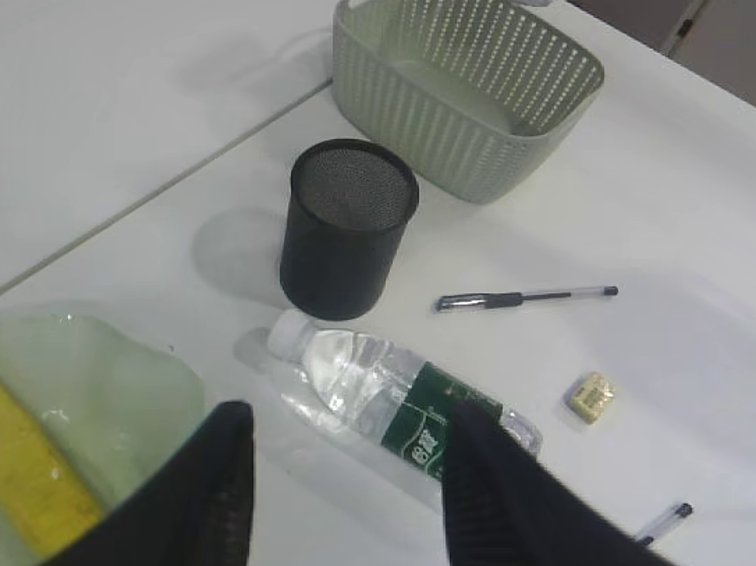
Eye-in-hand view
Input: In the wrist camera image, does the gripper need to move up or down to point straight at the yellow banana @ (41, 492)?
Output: Down.
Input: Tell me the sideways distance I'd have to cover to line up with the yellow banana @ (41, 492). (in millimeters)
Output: Left: 159 millimetres.
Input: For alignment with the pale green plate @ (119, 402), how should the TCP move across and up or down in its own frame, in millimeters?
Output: Left: 134 millimetres / down: 147 millimetres.
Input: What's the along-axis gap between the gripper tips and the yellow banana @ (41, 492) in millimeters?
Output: Roughly 193 millimetres.
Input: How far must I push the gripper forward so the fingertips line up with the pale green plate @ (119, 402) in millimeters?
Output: Roughly 249 millimetres.
